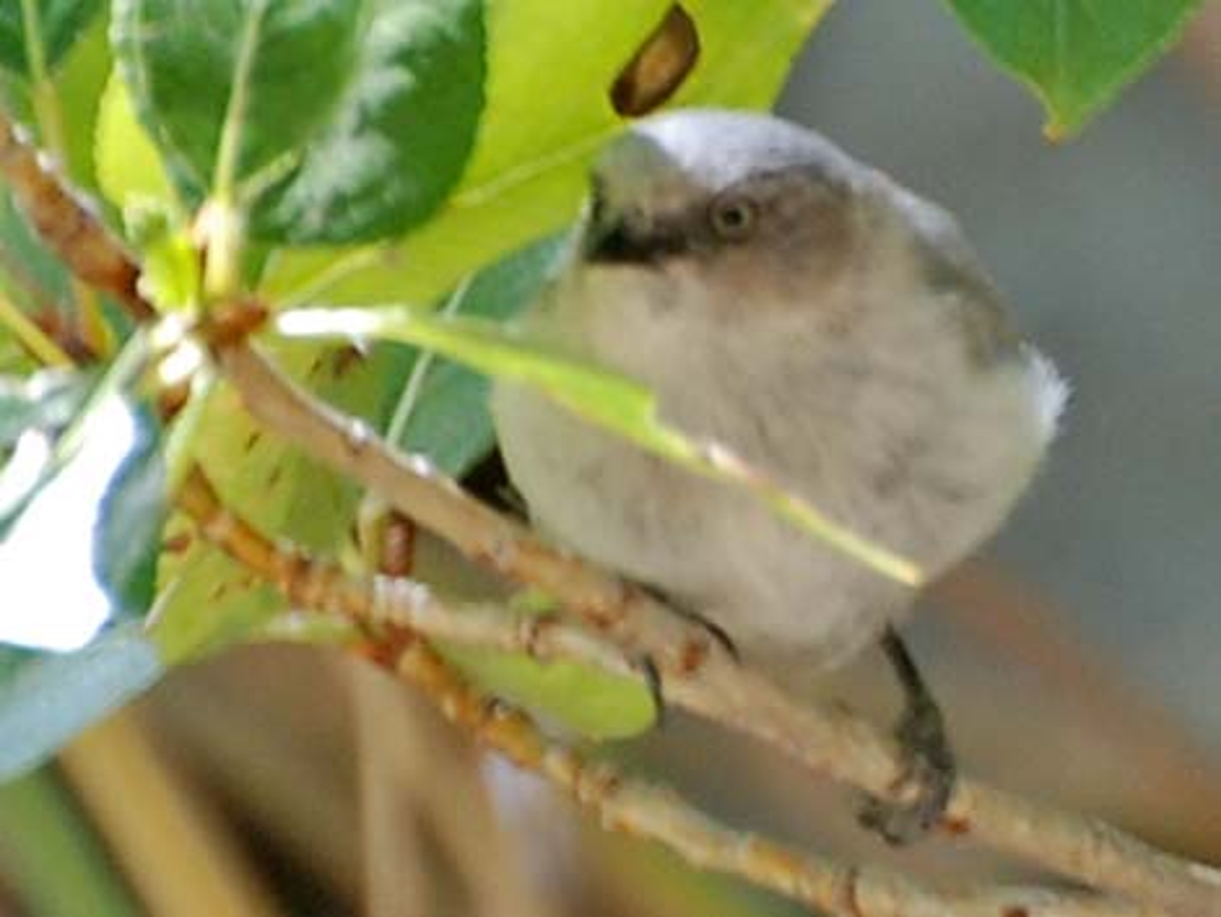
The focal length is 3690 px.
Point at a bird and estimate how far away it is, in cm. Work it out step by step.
Position in the image: (788, 390)
Edge pixels: (658, 115), (944, 806)
Span in pixels = √((944 - 658)² + (806 - 115)²) = 748 px
Actual span ≈ 6.5 cm
Depth = focal length · actual span / span in pixels = 3690 · 6.5 / 748 = 32.1 cm
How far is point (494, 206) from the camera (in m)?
0.283
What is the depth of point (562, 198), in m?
0.287
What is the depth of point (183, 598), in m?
0.287
